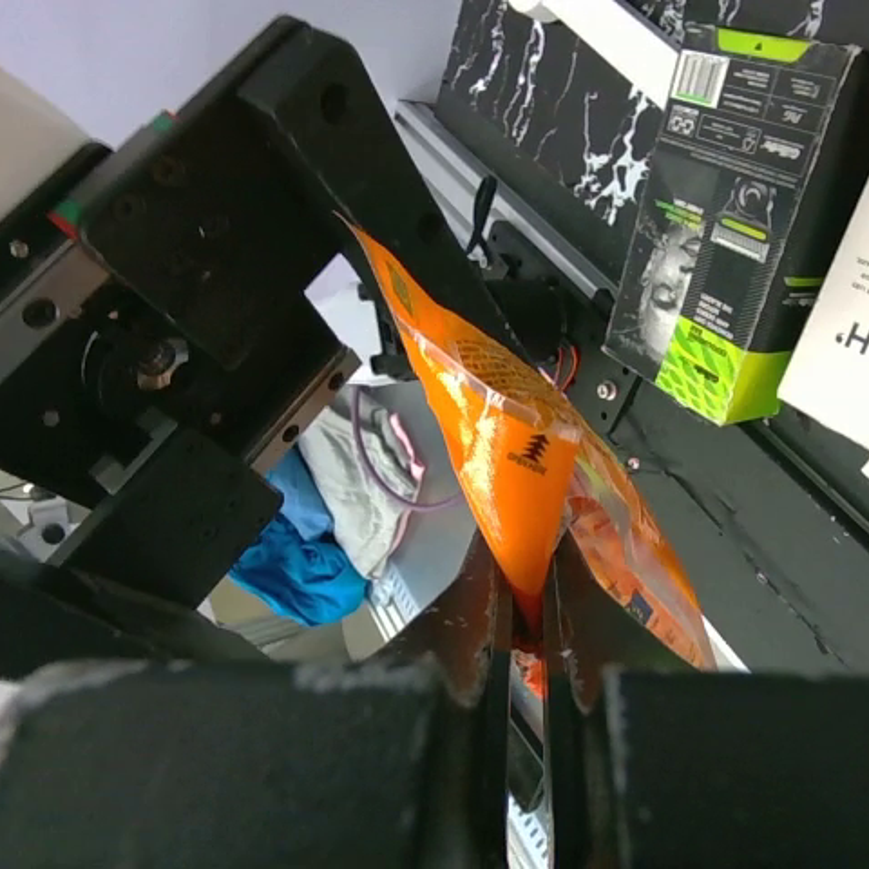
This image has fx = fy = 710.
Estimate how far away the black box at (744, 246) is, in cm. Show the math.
True span ~ 17.9 cm
Opposite edges: (699, 413), (800, 39)
Span in the image = sqrt((800 - 699)**2 + (413 - 39)**2) = 387 px
Distance from the camera = focal length * true span / span in the image = 710 * 17.9 / 387 = 32.8 cm
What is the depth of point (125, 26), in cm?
53.2
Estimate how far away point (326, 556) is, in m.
0.860
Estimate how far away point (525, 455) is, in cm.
9.7
